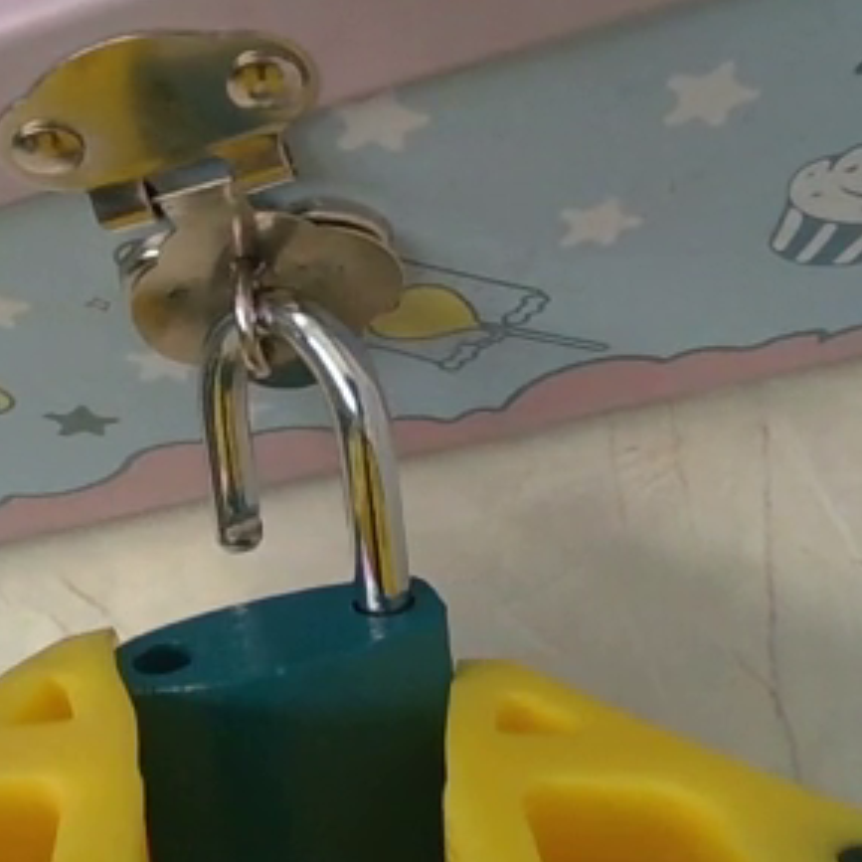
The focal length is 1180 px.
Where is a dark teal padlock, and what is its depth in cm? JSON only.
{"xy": [290, 711], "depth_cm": 7.8}
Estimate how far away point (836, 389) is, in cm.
12.4
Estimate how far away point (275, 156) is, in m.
0.088
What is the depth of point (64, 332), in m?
0.108
